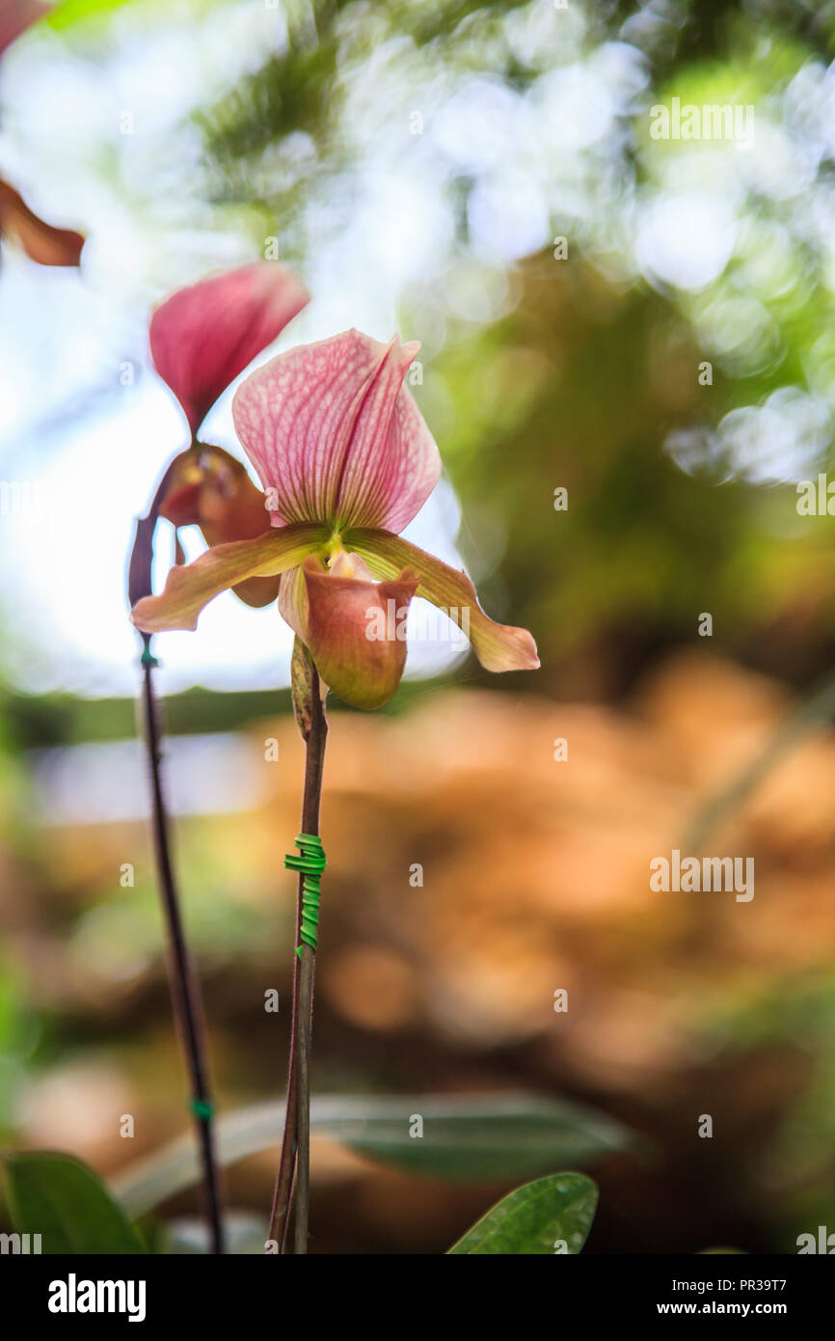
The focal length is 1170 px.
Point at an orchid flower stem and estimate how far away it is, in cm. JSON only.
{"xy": [179, 963], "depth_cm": 26.0}
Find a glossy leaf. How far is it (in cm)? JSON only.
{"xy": [388, 1138], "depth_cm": 32.1}
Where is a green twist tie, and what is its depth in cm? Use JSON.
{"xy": [309, 884], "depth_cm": 21.6}
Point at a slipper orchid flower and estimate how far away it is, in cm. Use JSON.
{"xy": [340, 519], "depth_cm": 22.7}
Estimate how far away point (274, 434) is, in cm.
21.7
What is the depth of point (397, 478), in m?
0.227
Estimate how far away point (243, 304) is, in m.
0.212
